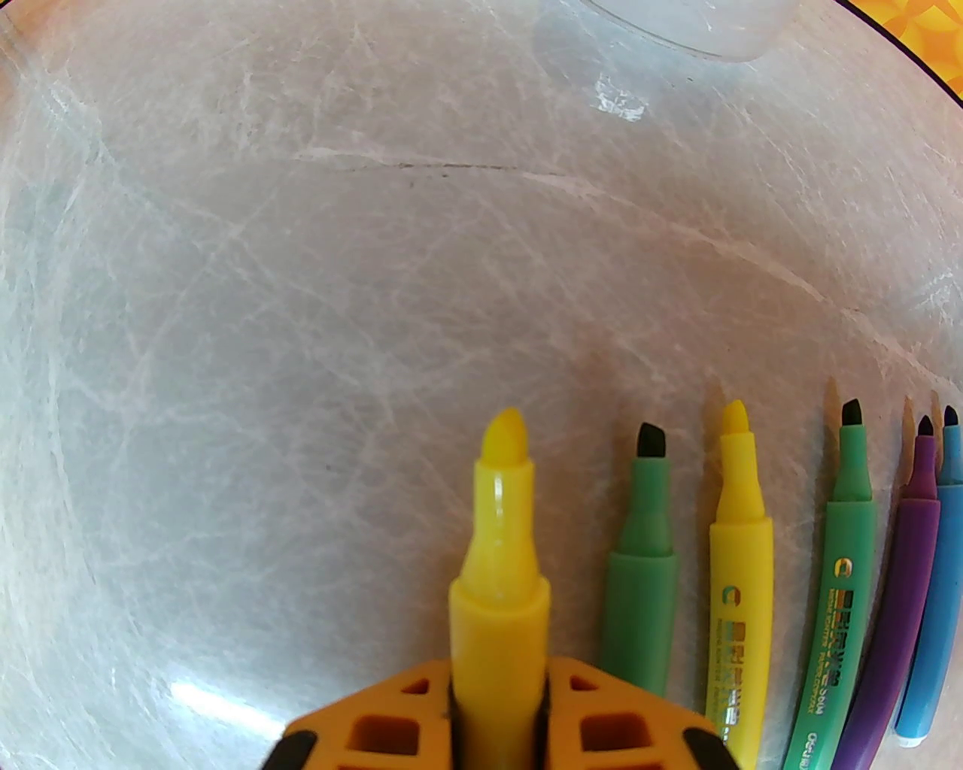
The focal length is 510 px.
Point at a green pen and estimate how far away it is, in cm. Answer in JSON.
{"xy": [643, 562], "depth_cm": 9.2}
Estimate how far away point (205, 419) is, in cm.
10.0
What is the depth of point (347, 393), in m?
0.103
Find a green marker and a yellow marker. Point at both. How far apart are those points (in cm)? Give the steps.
Green marker: pixel (847, 549), depth ≈ 9.8 cm
Yellow marker: pixel (499, 595), depth ≈ 6.9 cm
Difference across the image ≈ 8.9 cm
Depth difference = 9.8 - 6.9 = 2.9 cm
Straight-line distance = sqrt(difference across the image^2 + depth difference^2) = sqrt(8.9^2 + 2.9^2) = 9.4 cm
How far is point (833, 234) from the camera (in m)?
0.121
